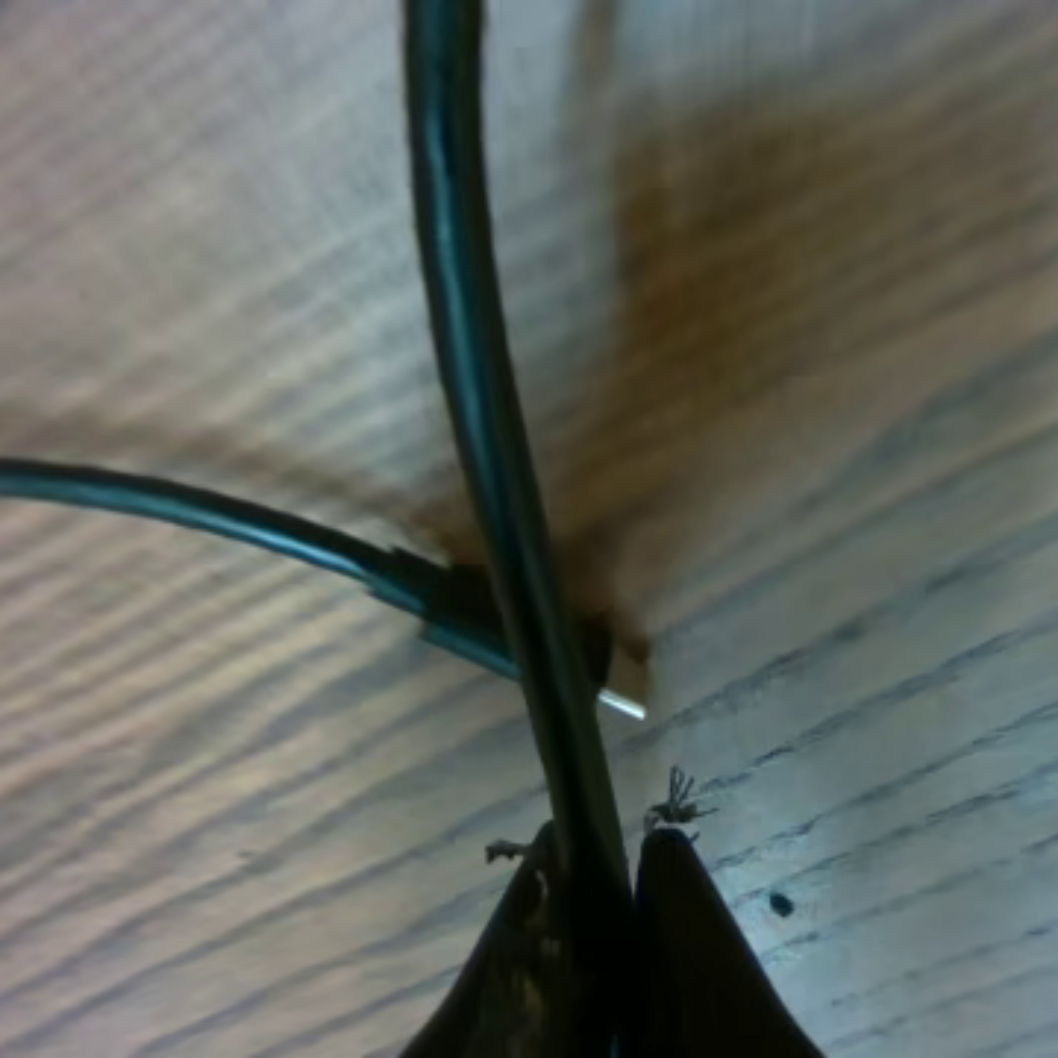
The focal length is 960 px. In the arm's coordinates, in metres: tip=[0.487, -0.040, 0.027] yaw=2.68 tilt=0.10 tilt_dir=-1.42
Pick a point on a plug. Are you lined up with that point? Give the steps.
Plug: at (471, 621)
Spot straight below the gripper: (648, 709)
Offset right in the image ≈ -0.022 m
Offset up in the image ≈ 0.013 m
Image right, in the arm's axes = (cos(yaw), sin(yaw)) = (cos(2.68), sin(2.68)) = (-0.895, 0.445)
Image up, in the arm's axes = (-sin(yaw), cos(yaw)) = (-0.445, -0.895)
Move = offset right × image right + offset up × image up = -0.022 × (-0.895, 0.445) + 0.013 × (-0.445, -0.895) = (0.014, -0.021) m
Goal = tip + move = (0.487, -0.040) + (0.014, -0.021) = (0.501, -0.061) m
Length of the move = √(0.014² + (-0.021)²) = 0.025 m
Lined up (within 0.02 m)? 0.025 ≥ 0.02, so no
